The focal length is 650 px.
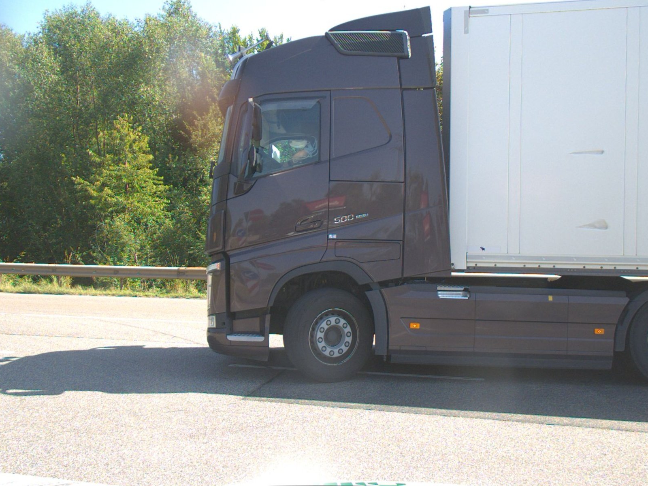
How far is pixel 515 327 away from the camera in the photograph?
7066 millimetres

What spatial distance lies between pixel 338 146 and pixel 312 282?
1.64 metres

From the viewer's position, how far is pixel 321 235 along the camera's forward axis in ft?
23.4

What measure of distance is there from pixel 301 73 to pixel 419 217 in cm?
199

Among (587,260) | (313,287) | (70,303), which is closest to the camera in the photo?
(587,260)

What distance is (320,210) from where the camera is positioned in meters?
7.11

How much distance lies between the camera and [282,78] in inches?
284

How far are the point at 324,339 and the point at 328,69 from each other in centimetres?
282

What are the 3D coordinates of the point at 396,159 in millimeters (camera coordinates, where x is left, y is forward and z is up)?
(-786, 7115, 865)

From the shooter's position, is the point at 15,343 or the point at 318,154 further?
the point at 15,343

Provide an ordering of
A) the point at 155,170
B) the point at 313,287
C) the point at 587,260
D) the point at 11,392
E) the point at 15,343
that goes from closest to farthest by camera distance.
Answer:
the point at 11,392, the point at 587,260, the point at 313,287, the point at 15,343, the point at 155,170

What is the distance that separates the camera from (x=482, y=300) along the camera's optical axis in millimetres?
7064

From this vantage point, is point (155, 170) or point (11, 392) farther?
point (155, 170)

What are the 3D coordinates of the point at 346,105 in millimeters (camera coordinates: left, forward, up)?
(-244, 7199, 1449)

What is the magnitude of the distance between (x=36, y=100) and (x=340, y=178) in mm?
30923

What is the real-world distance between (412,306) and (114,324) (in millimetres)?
6557

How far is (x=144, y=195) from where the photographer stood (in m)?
27.7

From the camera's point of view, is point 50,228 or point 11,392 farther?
point 50,228

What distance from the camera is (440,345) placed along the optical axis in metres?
7.05

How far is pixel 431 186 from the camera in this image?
281 inches

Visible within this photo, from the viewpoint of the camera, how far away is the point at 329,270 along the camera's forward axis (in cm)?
706

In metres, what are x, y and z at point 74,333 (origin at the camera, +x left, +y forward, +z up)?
(4.03, 10.55, -1.39)

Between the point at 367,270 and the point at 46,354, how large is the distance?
4.65m
